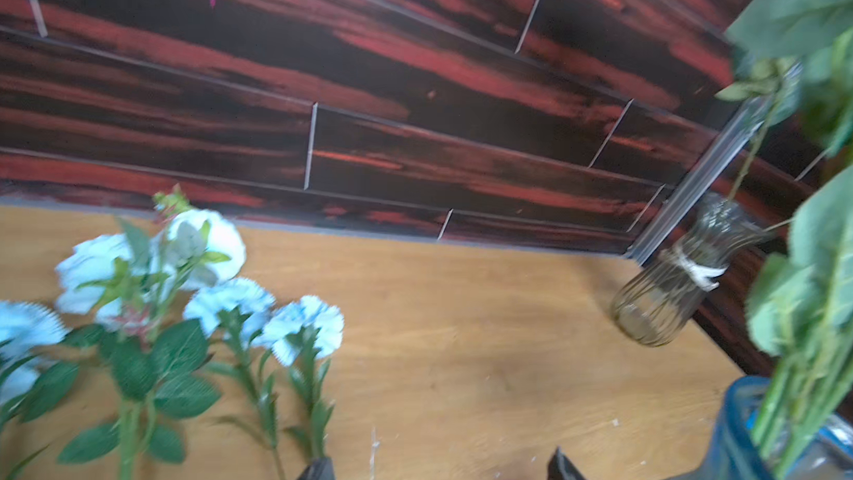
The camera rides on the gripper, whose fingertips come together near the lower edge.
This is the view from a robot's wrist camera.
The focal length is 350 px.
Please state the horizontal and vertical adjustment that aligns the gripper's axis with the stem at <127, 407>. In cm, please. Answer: Left by 20.5 centimetres, down by 9.2 centimetres.
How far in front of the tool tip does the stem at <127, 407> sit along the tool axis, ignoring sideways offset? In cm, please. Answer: 10.9 centimetres.
